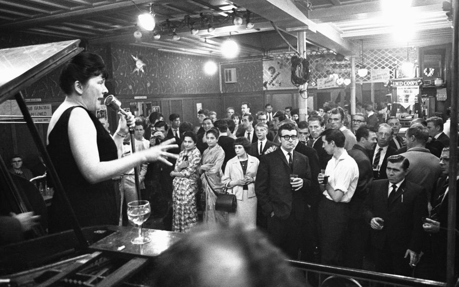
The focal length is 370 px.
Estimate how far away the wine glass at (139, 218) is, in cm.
177.0
